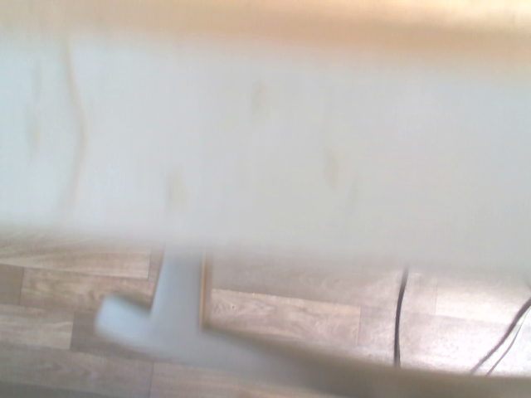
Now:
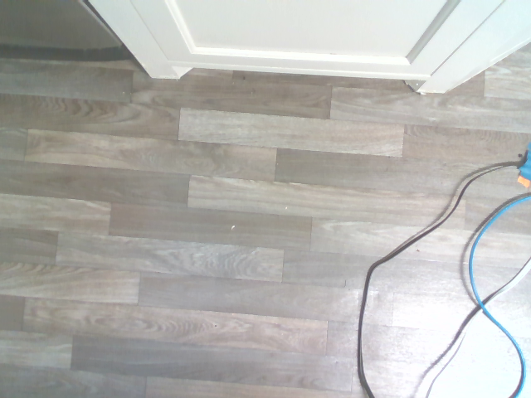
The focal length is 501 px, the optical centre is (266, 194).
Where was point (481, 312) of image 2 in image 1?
out of view
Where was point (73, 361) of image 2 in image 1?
[73, 341]
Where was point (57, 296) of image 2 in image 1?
[59, 267]
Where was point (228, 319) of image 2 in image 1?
[247, 300]
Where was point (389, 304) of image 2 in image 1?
[432, 290]
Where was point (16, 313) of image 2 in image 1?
[13, 284]
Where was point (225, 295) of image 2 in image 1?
[244, 273]
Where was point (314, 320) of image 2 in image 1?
[344, 305]
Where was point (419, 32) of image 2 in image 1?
out of view
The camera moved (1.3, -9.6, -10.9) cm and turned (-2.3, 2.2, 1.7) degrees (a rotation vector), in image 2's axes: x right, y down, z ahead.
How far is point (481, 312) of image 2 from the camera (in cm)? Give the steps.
Same point in image 1: out of view, so can't triangulate
Estimated depth ≈ 98.5 cm
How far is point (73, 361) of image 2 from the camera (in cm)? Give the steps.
Same point in image 1: (73, 341)
Lens distortion: small
Corrected for the turn = (73, 341) rotated by (2.3, -2.2, -1.7) degrees = (57, 327)
Disparity in y = 327 − 361 = -34 px
Pixels from centre = 327 − 194 = 133 px
Depth = (focal length × move down − pixels from centre × move ahead) ÷ disparity = (501 × (-9.6) − 133 × (-10.9)) ÷ (-34) = (-4809.6 − (-1449.7)) ÷ (-34) = -3359.9 ÷ (-34) = 98.8 cm
